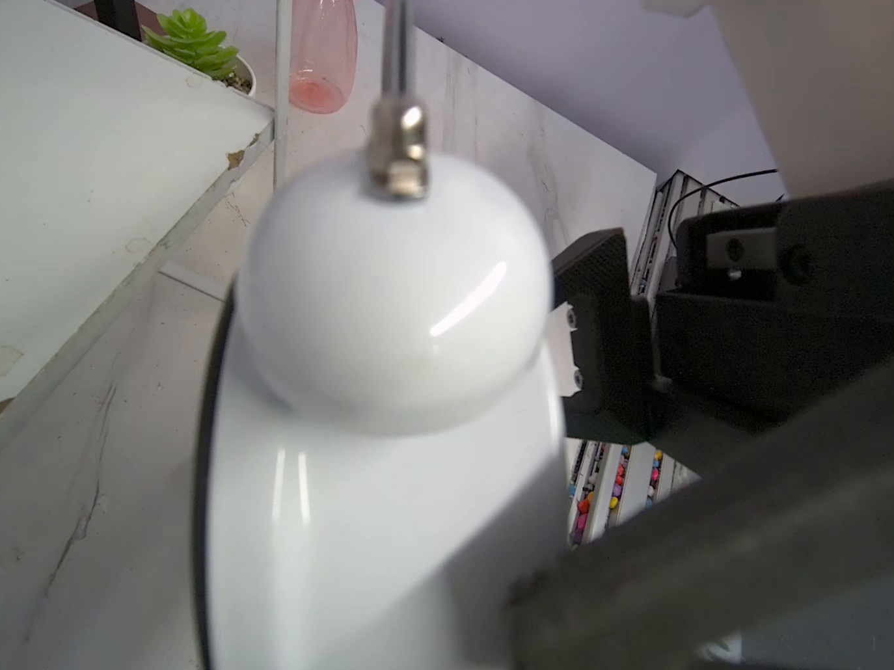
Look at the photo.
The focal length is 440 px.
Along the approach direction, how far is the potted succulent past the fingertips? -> 32.2 cm
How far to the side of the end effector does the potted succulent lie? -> 15.5 cm left
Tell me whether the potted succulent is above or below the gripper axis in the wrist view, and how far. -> 14.4 cm up
